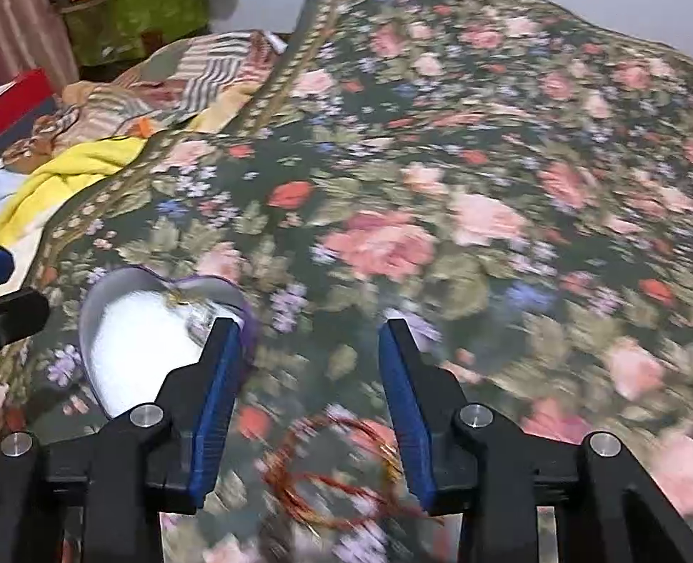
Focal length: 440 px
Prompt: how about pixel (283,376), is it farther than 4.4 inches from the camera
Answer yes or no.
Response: Yes

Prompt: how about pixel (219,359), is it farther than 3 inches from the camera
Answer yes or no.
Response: Yes

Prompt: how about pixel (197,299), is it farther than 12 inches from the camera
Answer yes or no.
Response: No

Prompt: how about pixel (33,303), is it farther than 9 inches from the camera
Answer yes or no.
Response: No

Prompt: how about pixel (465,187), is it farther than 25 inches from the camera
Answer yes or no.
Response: No

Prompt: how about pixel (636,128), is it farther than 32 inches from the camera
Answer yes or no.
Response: No

